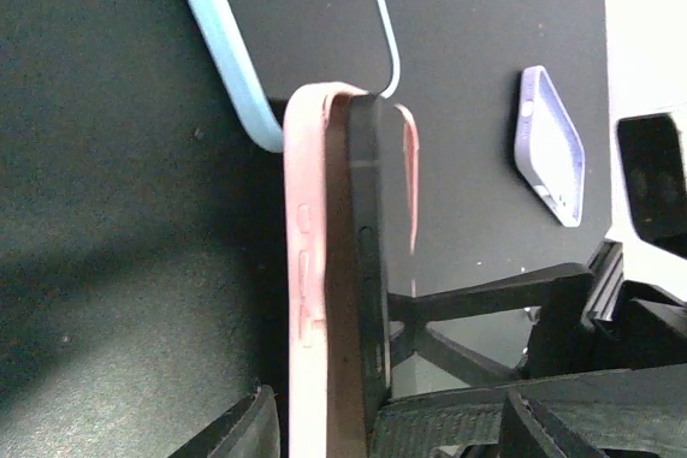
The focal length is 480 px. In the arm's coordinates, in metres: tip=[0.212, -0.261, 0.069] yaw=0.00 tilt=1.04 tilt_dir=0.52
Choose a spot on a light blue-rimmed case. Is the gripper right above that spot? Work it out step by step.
Light blue-rimmed case: pixel (549, 150)
Spot straight below the gripper: (205, 375)
Offset right in the image ≈ 0.283 m
Offset up in the image ≈ 0.113 m
Image right, in the arm's axes = (cos(yaw), sin(yaw)) = (cos(0.00), sin(0.00)) = (1.000, 0.000)
Image up, in the arm's axes = (-sin(yaw), cos(yaw)) = (0.000, 1.000)
Move = offset right · image right + offset up · image up = 0.283 · (1.000, 0.000) + 0.113 · (0.000, 1.000) = (0.283, 0.113) m
Goal = tip + move = (0.212, -0.261) + (0.283, 0.113) = (0.495, -0.148) m
Distance to move = √(0.283² + 0.113²) = 0.305 m
Lined up (within 0.02 m)? 0.305 ≥ 0.02, so no
